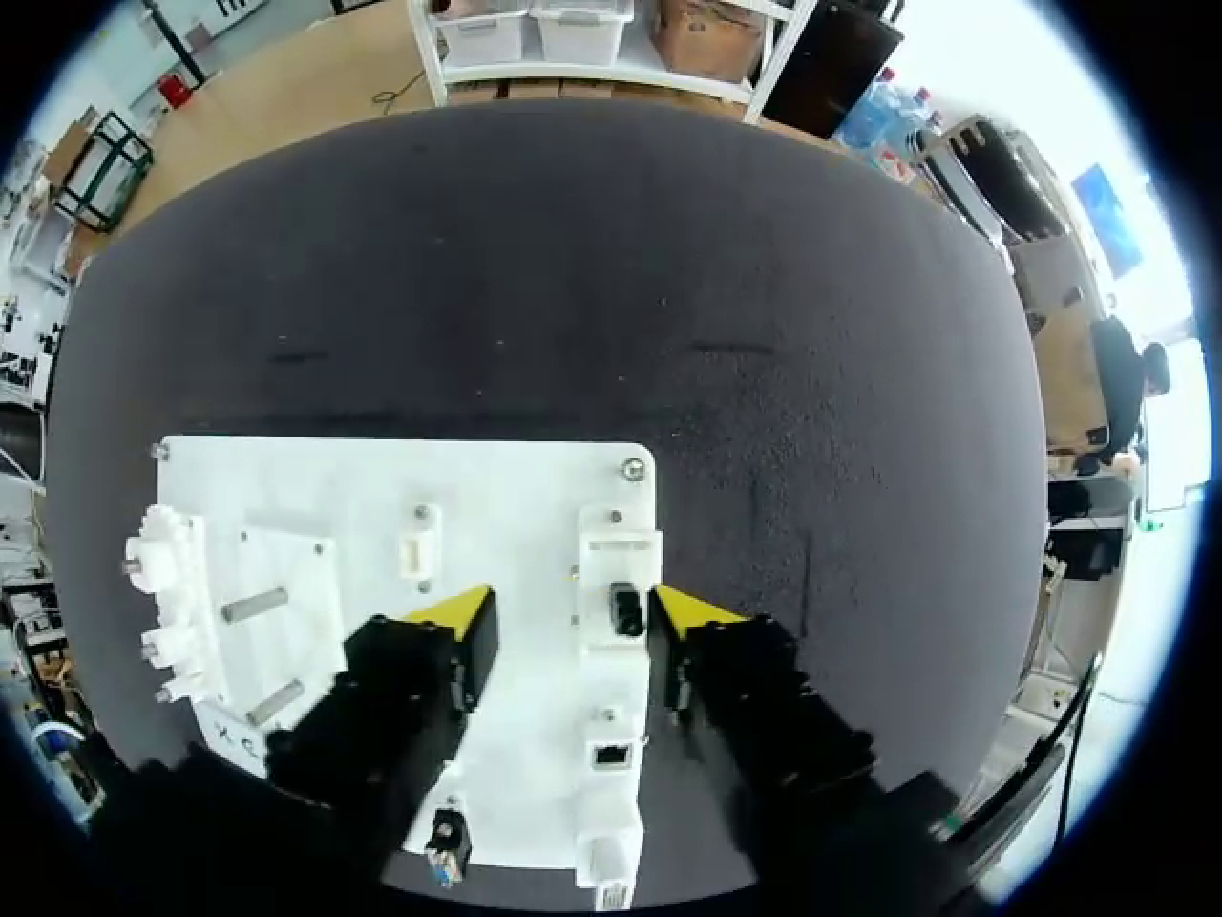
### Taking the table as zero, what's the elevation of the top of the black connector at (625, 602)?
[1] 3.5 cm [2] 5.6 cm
[2] 5.6 cm

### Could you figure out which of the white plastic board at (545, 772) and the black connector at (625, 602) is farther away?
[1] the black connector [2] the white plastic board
[2] the white plastic board

